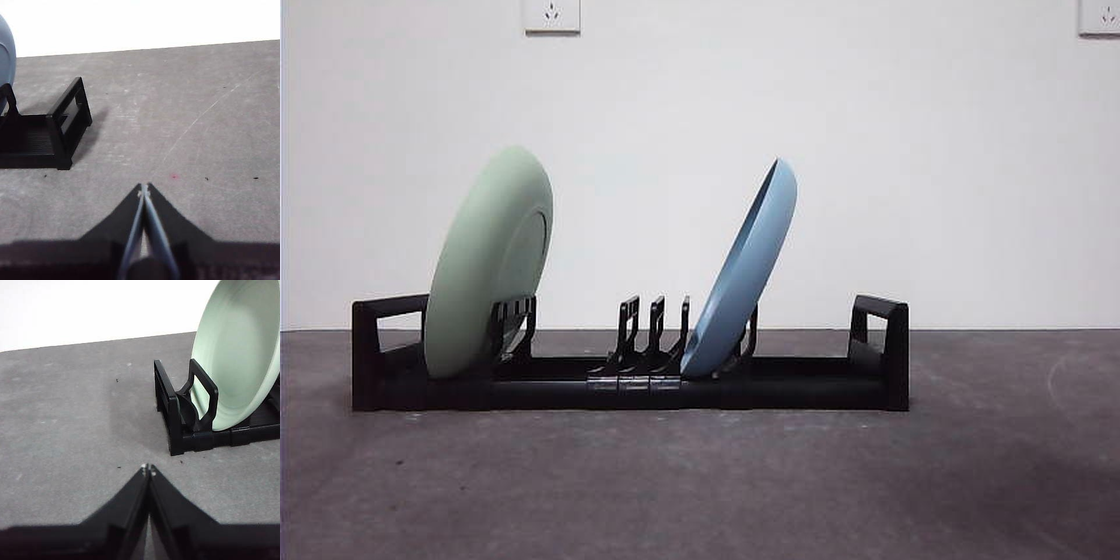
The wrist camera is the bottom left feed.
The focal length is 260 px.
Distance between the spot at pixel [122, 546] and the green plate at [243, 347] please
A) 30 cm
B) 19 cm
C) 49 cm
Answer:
A
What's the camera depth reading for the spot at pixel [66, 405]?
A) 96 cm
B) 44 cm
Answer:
B
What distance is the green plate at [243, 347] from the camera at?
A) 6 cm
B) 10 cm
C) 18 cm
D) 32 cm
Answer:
D
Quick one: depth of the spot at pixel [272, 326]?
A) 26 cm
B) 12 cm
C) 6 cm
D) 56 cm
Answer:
A
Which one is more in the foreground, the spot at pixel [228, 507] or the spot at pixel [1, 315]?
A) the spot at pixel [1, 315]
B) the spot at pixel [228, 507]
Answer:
B
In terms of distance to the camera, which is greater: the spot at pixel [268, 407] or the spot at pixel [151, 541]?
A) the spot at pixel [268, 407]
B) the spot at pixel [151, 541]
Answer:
A
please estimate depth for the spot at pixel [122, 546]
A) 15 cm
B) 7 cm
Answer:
B
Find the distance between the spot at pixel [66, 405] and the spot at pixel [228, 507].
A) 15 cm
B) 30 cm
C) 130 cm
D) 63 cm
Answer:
B
